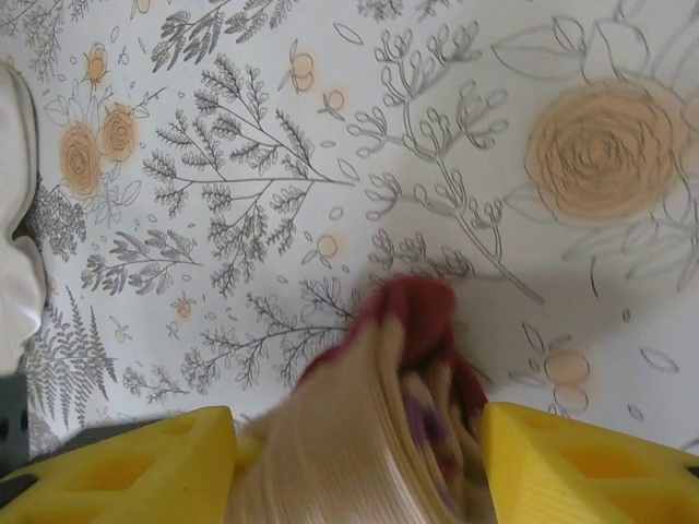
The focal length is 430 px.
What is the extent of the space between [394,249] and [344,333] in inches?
1.62

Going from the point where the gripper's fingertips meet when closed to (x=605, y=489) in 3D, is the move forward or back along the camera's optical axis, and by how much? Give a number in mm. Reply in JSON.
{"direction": "back", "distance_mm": 35}

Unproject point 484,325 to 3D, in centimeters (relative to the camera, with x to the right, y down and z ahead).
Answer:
(4.4, 2.2, 14.3)

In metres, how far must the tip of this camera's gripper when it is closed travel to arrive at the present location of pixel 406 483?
0.020

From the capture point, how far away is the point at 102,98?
0.225m

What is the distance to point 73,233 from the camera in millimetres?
259

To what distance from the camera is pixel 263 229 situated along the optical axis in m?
0.184

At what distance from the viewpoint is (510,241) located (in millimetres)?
135

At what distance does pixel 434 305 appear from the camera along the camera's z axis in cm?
13.8

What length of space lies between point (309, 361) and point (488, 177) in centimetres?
10.4

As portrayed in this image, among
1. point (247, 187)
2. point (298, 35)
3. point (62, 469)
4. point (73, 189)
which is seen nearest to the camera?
point (62, 469)

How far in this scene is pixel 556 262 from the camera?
0.129 meters

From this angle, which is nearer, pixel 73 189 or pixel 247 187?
pixel 247 187

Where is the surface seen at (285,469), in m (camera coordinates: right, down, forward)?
(-0.018, 0.054, 0.111)

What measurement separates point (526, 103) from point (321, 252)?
0.090 m

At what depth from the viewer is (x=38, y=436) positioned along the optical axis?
329 millimetres

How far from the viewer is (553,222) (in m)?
0.128

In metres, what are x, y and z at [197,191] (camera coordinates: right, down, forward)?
(-0.073, -0.033, 0.200)

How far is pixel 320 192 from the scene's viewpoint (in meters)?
0.167

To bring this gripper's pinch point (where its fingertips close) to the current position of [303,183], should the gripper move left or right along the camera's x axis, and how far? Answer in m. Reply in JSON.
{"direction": "left", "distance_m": 0.021}

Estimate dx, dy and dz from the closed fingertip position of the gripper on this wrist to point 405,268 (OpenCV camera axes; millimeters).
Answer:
(18, -33, 61)

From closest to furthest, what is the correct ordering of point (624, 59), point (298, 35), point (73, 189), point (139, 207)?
point (624, 59) < point (298, 35) < point (139, 207) < point (73, 189)

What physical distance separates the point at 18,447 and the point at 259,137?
0.449 feet

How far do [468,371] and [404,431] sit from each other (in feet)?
0.155

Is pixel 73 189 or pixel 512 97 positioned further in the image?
pixel 73 189

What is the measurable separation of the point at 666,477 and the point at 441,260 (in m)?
0.093

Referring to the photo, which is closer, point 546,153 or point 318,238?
point 546,153
